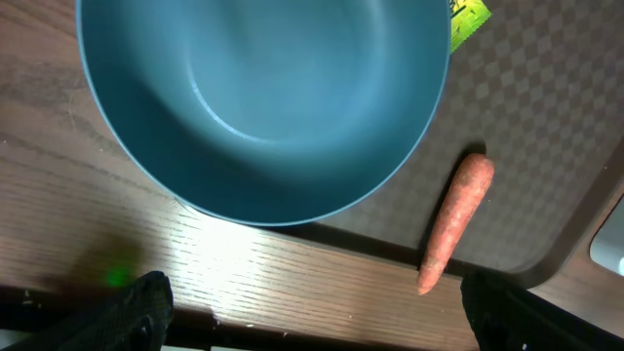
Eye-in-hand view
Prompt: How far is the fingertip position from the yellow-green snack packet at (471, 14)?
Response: The yellow-green snack packet at (471, 14) is located 23.1 centimetres from the end effector's fingertips.

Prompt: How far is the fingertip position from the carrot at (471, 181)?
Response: The carrot at (471, 181) is located 21.3 centimetres from the end effector's fingertips.

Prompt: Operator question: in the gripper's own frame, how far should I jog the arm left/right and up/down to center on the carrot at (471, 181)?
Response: The alignment correction needed for the carrot at (471, 181) in gripper coordinates is 13.0 centimetres right and 4.7 centimetres down.

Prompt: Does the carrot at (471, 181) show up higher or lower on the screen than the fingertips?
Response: The carrot at (471, 181) is higher in the picture.

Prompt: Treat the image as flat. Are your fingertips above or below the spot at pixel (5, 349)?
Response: In the image, the fingertips are above the spot at pixel (5, 349).

